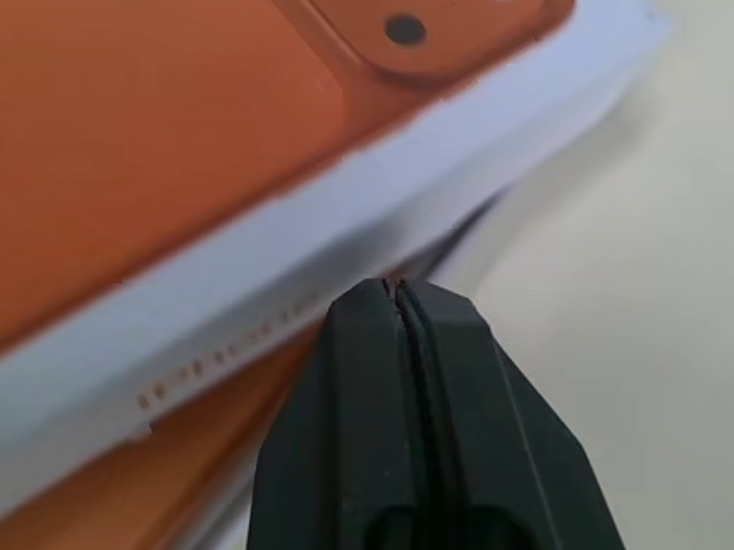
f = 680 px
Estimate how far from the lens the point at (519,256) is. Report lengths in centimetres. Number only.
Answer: 15.1
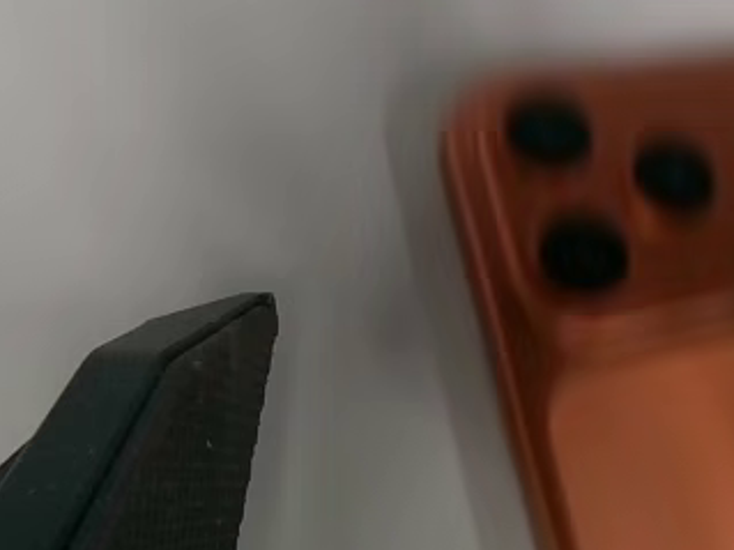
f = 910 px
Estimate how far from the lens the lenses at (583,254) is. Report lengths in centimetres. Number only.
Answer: 12.0
